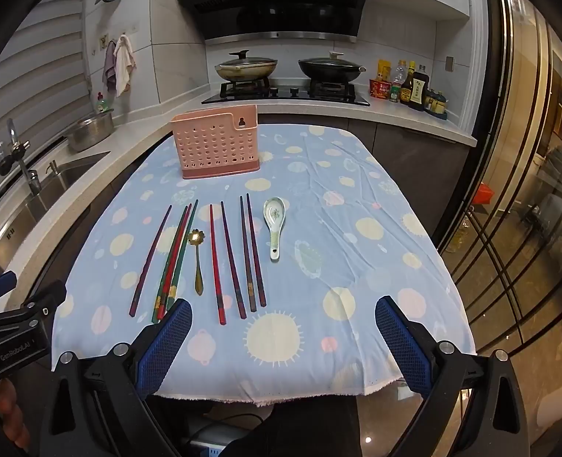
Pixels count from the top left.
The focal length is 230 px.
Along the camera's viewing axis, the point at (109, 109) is 731 millimetres out.
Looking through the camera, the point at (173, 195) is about 442 millimetres away.
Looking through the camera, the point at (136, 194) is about 450 millimetres away.
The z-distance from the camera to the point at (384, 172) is 522 millimetres.
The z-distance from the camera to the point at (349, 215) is 390 millimetres.
